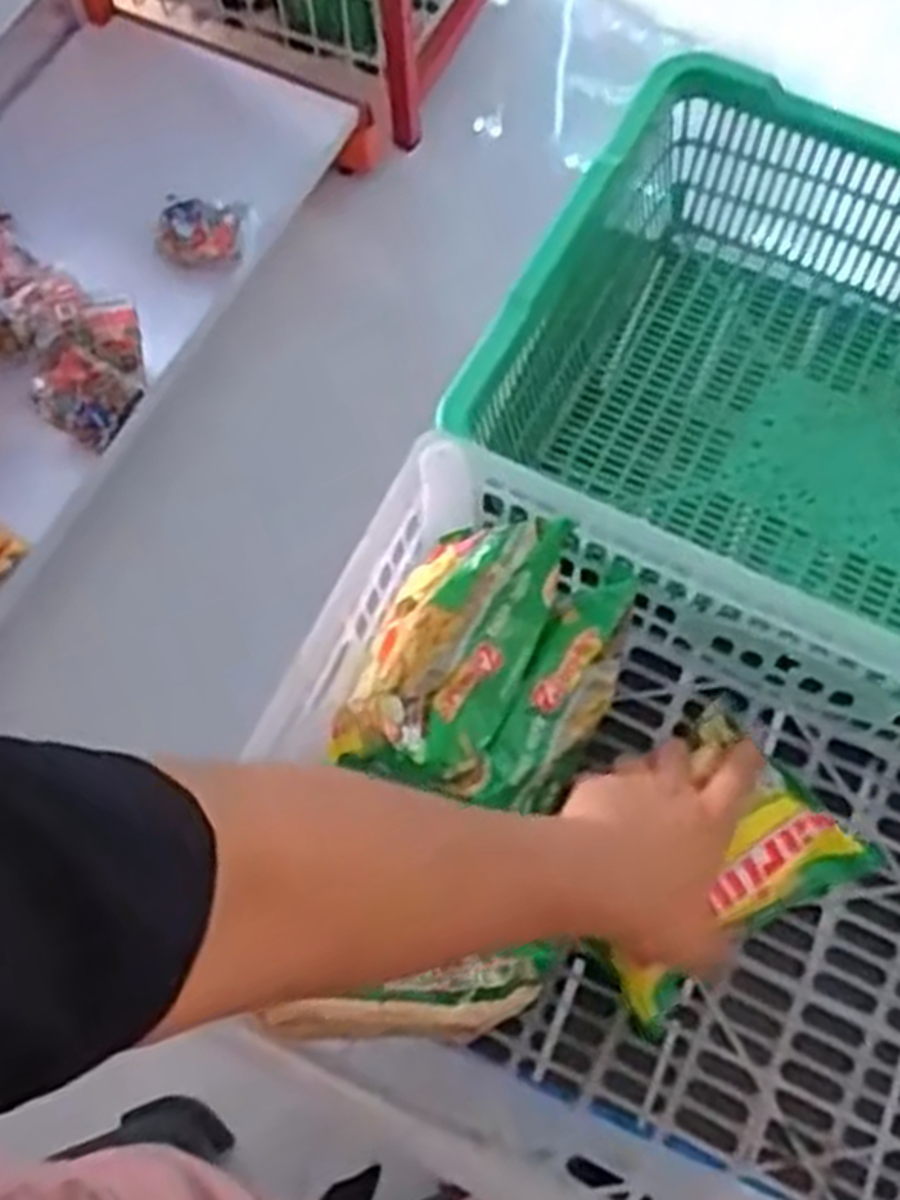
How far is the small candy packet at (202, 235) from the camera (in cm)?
121.2
